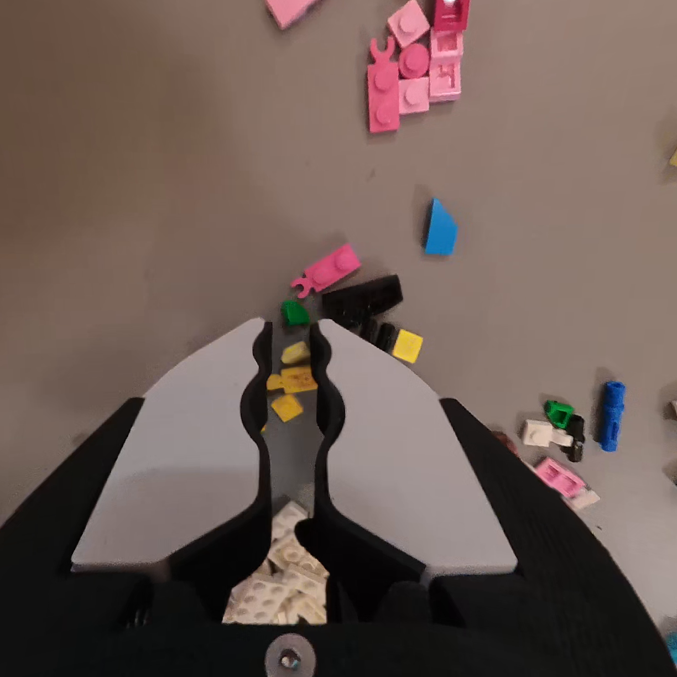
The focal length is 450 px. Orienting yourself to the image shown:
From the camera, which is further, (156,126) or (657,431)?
(657,431)

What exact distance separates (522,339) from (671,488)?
8.0cm

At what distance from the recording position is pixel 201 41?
12.2 cm

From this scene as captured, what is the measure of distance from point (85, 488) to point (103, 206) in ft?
0.321

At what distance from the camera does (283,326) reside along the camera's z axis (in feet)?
0.484

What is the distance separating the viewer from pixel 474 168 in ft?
0.439

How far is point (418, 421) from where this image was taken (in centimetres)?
9.1

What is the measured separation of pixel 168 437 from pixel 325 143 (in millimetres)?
94

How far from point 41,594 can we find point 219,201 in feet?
0.362

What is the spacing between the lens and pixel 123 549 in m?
0.062

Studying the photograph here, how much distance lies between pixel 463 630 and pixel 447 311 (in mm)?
105

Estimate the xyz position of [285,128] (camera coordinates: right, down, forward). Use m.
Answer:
(-0.016, -0.060, 0.129)

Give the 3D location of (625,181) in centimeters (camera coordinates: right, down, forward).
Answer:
(7.9, -4.4, 13.6)

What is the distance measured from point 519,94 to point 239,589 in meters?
0.195

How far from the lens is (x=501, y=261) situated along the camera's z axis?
0.142 metres

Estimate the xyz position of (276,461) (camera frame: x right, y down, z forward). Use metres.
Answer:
(-0.024, 0.047, 0.165)

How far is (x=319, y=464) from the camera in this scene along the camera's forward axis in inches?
3.12

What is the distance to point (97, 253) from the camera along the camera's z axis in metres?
0.139

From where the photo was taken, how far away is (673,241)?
0.463 feet
